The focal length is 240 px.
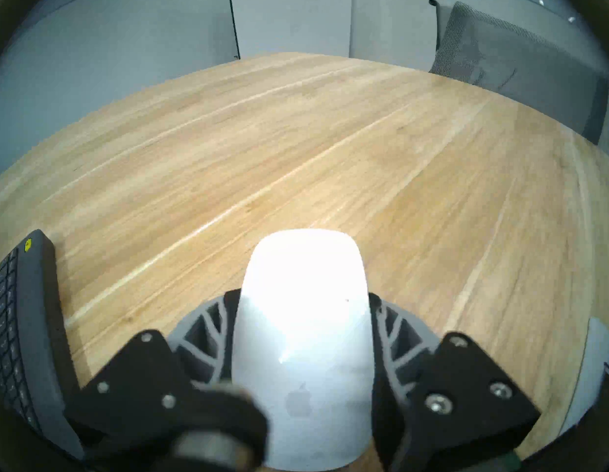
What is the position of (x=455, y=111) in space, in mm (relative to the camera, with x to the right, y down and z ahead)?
(229, -188, 325)

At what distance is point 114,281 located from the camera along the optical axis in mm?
147

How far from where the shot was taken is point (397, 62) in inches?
79.87

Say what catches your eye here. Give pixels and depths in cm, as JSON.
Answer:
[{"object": "white mouse", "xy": [302, 350], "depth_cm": 9.2}]

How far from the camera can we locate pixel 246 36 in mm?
1456

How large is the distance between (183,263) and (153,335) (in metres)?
0.09

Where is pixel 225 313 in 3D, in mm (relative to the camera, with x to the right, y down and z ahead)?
(-32, 31, 94)

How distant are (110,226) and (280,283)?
0.17 meters

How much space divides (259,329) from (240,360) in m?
0.01

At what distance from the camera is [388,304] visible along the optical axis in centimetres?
10.3

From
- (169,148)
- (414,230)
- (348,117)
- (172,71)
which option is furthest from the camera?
(172,71)

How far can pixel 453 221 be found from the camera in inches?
6.96

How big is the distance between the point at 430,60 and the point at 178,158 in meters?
2.48

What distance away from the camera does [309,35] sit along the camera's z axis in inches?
70.10

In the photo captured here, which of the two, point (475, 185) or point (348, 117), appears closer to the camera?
point (475, 185)

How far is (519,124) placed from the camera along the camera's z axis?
1.022 ft

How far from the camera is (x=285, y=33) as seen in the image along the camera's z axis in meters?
1.63

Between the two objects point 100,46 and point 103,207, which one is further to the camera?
point 100,46
